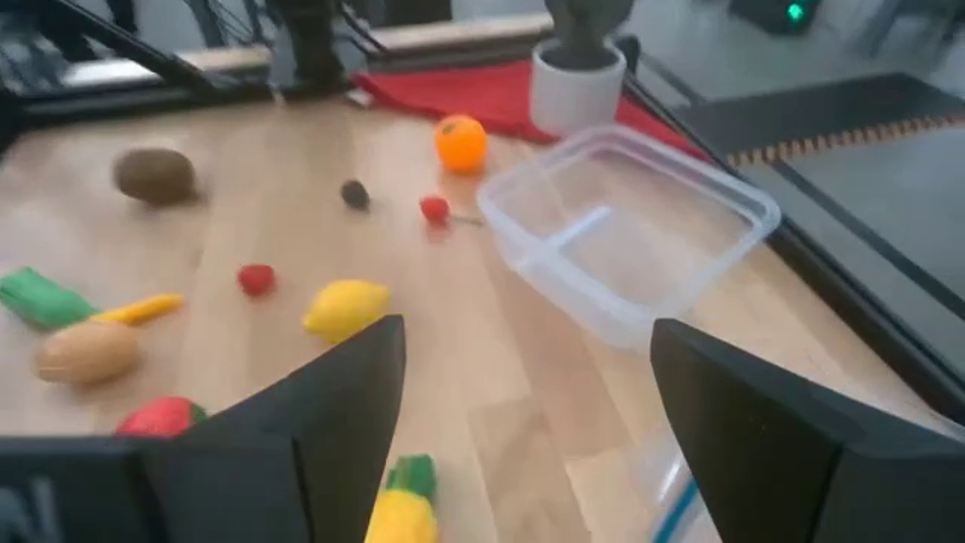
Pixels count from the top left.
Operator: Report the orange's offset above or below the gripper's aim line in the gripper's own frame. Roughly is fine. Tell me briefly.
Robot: Move 10mm up.
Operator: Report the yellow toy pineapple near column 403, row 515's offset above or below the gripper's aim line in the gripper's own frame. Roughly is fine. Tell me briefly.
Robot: Move 139mm down.
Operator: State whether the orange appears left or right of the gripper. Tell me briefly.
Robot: Easy: left.
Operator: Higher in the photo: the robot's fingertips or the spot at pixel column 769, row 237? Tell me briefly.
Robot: In the photo, the spot at pixel column 769, row 237 appears higher than the robot's fingertips.
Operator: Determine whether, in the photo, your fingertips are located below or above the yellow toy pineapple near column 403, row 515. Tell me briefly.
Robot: In the photo, the fingertips are above the yellow toy pineapple near column 403, row 515.
